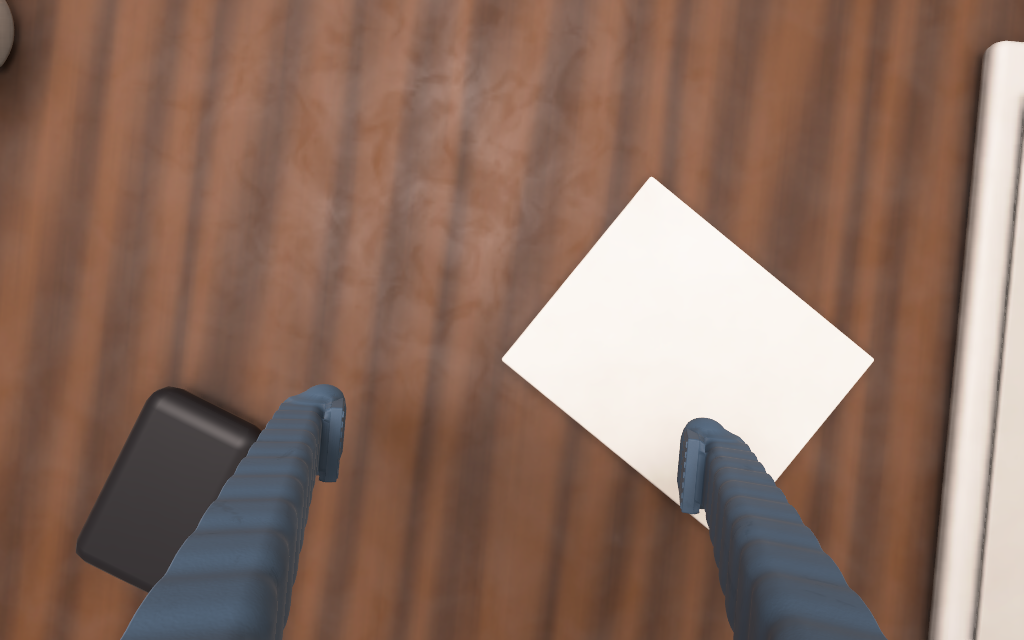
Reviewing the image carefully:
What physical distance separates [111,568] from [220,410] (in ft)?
0.42

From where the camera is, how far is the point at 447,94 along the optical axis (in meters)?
0.38

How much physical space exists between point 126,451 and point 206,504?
0.222 ft

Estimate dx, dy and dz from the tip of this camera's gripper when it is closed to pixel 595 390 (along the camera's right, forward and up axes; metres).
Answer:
(0.063, 0.085, 0.018)

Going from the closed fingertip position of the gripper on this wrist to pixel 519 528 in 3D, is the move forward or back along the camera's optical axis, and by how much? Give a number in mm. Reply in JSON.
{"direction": "forward", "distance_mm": 90}

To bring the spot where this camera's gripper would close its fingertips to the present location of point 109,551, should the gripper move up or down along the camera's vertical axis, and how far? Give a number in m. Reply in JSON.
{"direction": "down", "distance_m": 0.092}

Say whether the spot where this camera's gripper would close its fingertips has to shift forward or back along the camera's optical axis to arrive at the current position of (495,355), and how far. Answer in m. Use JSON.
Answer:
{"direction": "forward", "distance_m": 0.090}

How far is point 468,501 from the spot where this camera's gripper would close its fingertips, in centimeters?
11.8

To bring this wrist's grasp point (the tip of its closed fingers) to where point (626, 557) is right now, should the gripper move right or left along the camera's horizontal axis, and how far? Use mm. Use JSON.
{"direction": "right", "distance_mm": 88}

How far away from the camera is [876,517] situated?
1.269 feet

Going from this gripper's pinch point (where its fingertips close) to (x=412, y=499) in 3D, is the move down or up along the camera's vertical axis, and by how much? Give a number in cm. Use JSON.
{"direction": "down", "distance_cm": 6.6}

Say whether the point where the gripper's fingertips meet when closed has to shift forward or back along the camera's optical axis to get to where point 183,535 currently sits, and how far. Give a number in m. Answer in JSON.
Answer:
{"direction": "forward", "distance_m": 0.059}

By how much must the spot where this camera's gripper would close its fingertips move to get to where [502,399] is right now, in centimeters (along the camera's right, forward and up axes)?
(-0.7, 9.0, 1.0)

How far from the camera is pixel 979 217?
37.2cm

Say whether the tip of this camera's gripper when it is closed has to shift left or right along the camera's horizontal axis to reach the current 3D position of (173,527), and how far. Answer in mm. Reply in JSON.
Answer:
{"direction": "left", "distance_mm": 238}

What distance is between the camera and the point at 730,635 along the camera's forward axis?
0.39 meters

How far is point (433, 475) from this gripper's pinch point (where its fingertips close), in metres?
0.12

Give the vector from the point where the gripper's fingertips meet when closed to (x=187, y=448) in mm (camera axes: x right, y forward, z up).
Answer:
(-228, 59, -19)

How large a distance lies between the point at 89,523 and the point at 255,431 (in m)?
0.13

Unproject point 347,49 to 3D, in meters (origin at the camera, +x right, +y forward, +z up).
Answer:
(-0.125, 0.383, 0.205)
